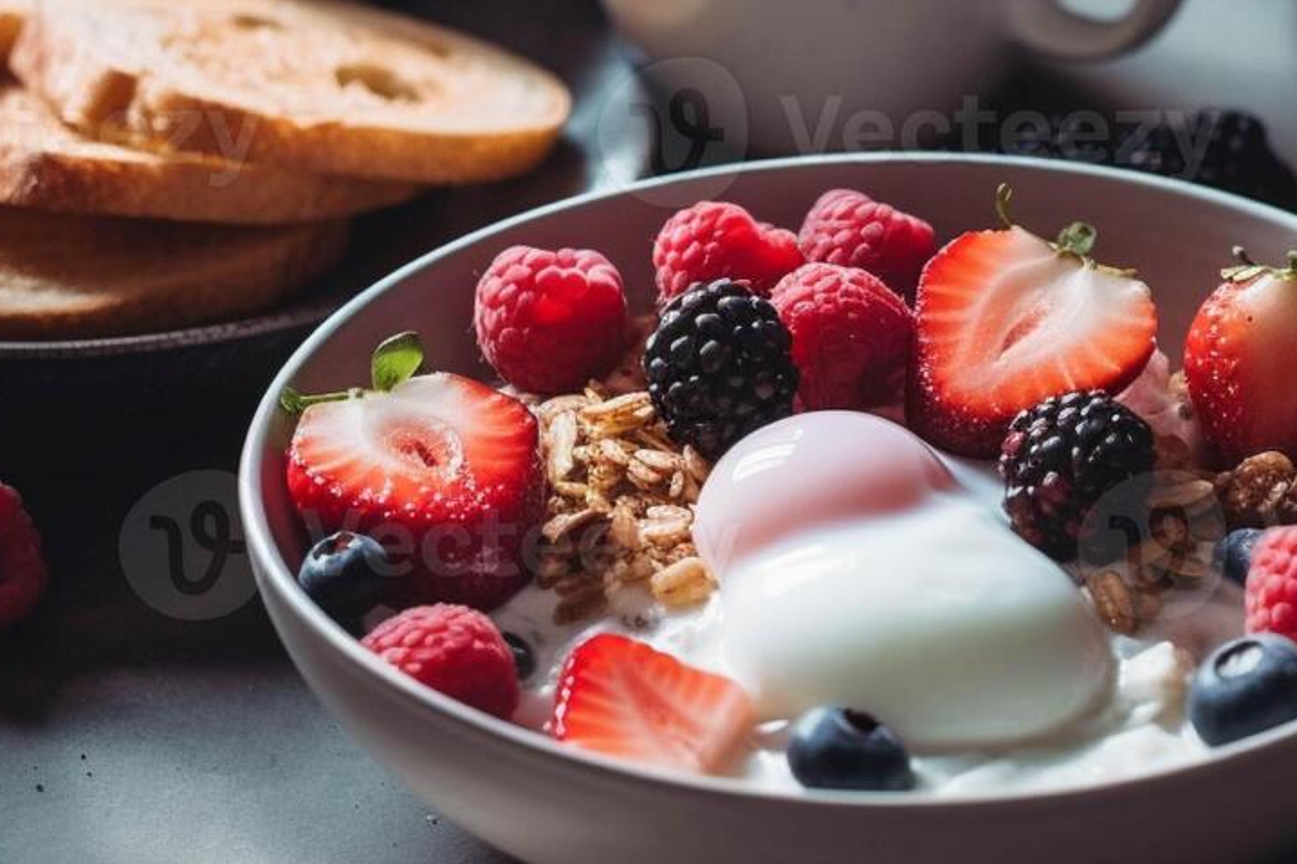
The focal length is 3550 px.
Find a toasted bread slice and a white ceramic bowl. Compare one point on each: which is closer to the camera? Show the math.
Toasted bread slice: pixel (294, 83), depth ≈ 65.3 cm
White ceramic bowl: pixel (926, 830), depth ≈ 47.8 cm
Compare the depths: 47.8 < 65.3
Closer to the camera: white ceramic bowl
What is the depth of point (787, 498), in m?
0.535
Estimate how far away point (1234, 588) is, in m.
0.534
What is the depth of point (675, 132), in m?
0.687
